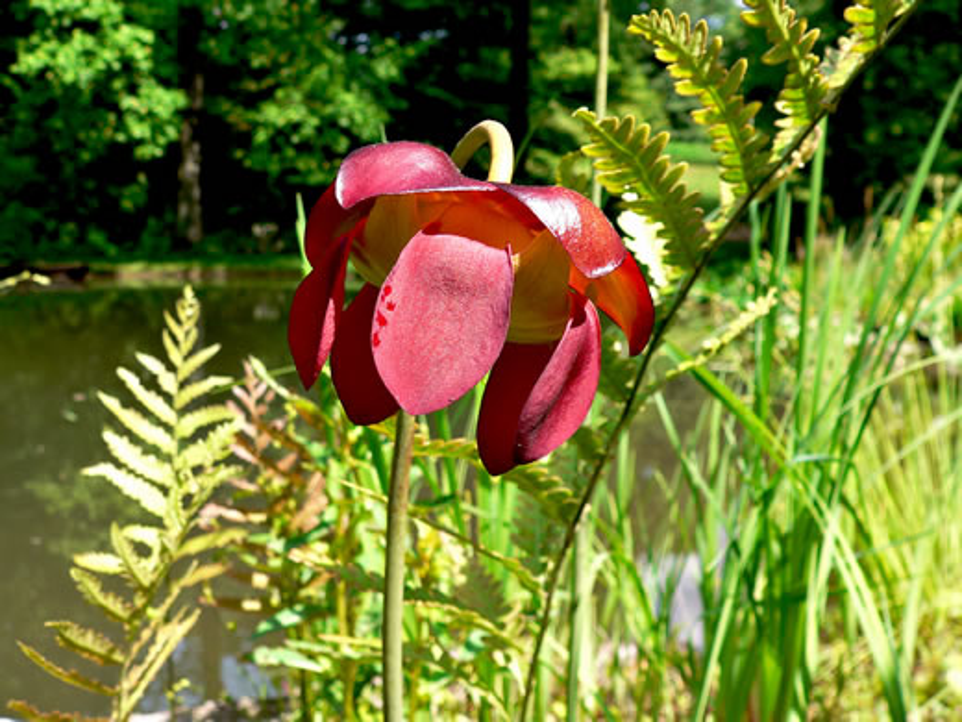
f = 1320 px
Question: Quick question, how long is the red pitcher plant flower @ (463, 298) (cm)? Number only.
Answer: 5.4

Question: Width of the drooping red petal @ (441, 319) please. Measure in cm. Number only.
Answer: 2.0

Question: How long is the fern leaflet @ (709, 93) at its longest point (cm)? Number only.
Answer: 3.5

Question: For the log: distance between the red pitcher plant flower @ (463, 298) and the fern leaflet @ (709, 93) (cm)? Number only.
Answer: 6.9

